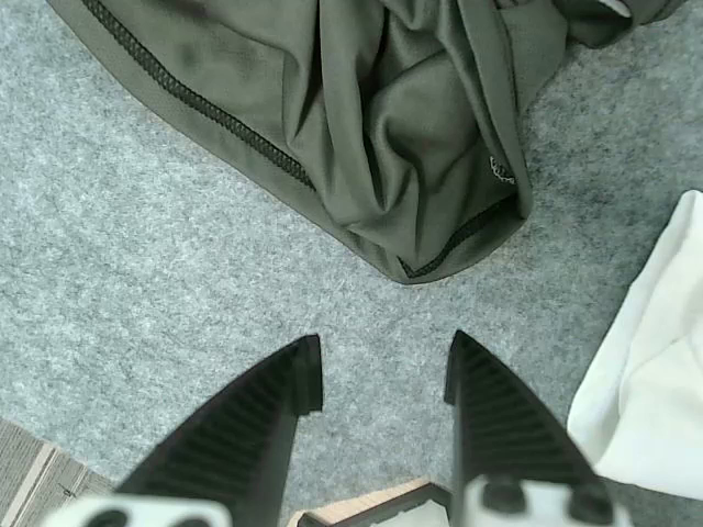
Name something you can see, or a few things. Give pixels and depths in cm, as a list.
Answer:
- olive shirt [417, 144]: 18.3 cm

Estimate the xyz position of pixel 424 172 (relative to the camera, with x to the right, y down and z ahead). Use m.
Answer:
(0.029, -0.035, 0.190)

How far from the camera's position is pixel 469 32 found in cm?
15.8

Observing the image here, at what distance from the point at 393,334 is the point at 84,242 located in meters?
0.15

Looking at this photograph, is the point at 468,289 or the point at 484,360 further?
the point at 468,289

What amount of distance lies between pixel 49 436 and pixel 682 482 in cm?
29.9

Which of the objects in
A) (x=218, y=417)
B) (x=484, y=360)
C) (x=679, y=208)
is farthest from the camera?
(x=679, y=208)

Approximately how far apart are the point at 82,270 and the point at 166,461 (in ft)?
0.56

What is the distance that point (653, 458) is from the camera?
0.22 metres

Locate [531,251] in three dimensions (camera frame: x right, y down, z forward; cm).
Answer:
(8.0, -0.6, 21.8)

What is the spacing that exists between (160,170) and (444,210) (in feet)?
0.40

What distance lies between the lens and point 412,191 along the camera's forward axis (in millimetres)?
188

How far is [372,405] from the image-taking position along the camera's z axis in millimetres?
237

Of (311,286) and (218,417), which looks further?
(311,286)

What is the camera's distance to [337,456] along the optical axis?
24.4cm

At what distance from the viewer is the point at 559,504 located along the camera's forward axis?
7.4 cm

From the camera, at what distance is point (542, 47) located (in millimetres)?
171

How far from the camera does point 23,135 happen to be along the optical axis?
215 millimetres
